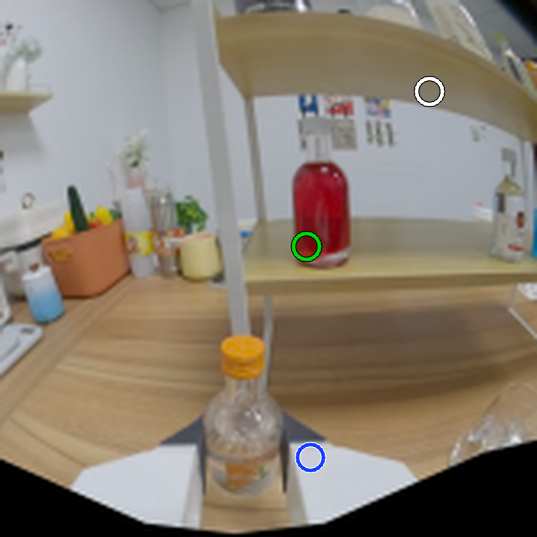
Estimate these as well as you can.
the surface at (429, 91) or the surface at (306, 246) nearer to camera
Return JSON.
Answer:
{"result": "surface at (306, 246)"}
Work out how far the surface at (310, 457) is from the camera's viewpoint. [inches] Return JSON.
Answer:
{"result_in": 3.1}
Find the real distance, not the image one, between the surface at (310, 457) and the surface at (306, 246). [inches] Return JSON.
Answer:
{"result_in": 5.1}
